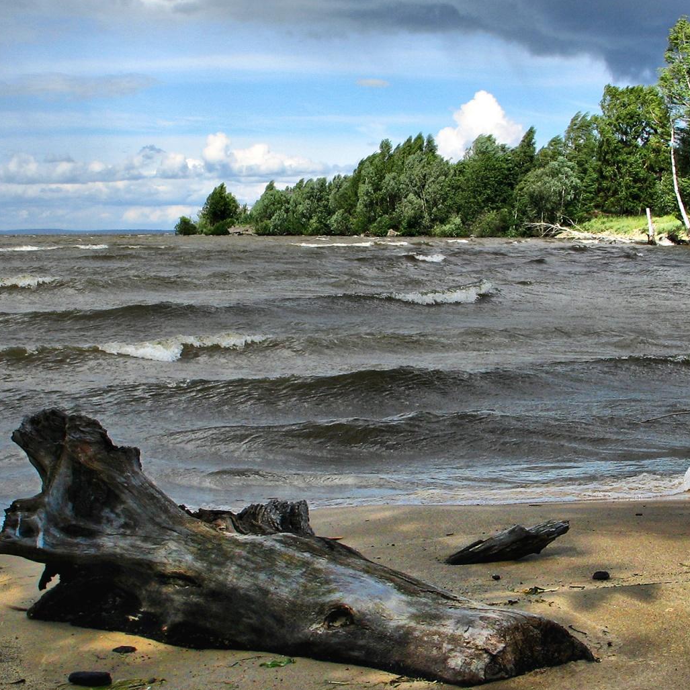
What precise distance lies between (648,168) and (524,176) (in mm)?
12627

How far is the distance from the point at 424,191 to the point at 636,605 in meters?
74.7

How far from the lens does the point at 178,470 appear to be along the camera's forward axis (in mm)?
7726

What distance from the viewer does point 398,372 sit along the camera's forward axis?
1191 cm

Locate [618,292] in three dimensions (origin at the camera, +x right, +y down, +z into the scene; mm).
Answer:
(7592, -1455, 23977)

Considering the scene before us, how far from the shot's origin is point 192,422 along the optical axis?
982 cm

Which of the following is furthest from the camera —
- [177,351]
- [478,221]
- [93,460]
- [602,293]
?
[478,221]

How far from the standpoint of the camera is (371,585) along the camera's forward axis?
3.16 meters

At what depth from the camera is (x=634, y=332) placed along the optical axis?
646 inches

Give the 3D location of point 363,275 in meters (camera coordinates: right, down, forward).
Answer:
(0.60, -2.22, 27.59)

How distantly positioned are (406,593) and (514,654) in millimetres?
457

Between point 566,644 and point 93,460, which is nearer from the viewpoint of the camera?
point 566,644

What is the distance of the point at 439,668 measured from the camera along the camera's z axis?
2830 mm

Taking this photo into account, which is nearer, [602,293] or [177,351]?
[177,351]

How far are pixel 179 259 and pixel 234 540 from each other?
29798 mm

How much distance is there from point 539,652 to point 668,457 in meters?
5.64

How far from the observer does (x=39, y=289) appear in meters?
22.3

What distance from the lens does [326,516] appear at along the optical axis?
6.08 metres

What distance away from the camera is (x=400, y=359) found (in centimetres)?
1376

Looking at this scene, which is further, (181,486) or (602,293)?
(602,293)

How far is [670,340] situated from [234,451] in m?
10.0

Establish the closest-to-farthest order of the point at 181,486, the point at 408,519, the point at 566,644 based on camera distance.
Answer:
the point at 566,644
the point at 408,519
the point at 181,486

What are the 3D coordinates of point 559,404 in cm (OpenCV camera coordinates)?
(261, 72, 1052)
